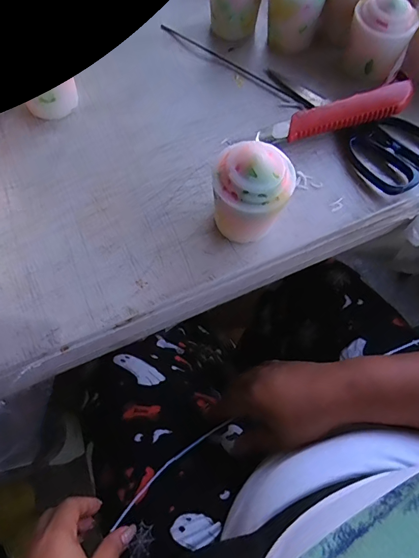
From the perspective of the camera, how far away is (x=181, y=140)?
1.224 feet

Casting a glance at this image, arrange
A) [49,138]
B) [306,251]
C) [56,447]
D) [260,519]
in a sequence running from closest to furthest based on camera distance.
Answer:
[260,519], [306,251], [49,138], [56,447]

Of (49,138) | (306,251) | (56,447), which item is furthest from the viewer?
(56,447)

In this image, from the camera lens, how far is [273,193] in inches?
10.70

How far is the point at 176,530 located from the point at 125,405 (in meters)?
0.14

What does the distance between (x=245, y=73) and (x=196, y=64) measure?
51 millimetres

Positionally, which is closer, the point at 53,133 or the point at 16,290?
the point at 16,290

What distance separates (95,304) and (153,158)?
0.14m

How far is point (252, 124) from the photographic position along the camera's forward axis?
378 millimetres

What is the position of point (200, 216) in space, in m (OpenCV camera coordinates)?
(-0.008, -0.052, 0.336)

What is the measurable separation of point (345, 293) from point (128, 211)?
28.4 cm

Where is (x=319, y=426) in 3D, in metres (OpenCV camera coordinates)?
(0.090, 0.121, 0.331)

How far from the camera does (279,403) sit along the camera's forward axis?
34.1 centimetres

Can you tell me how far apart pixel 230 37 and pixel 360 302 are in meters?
0.33

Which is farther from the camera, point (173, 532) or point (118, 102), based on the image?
point (118, 102)

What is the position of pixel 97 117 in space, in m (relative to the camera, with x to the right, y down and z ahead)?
(-0.106, -0.154, 0.385)

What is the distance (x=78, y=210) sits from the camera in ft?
1.11

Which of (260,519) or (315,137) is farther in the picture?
(315,137)

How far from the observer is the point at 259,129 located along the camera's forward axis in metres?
0.37

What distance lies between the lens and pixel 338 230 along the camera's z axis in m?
0.34

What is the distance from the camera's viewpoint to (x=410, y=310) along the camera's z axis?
1137mm

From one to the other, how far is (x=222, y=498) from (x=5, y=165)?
35.4 centimetres

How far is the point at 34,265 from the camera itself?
319 millimetres
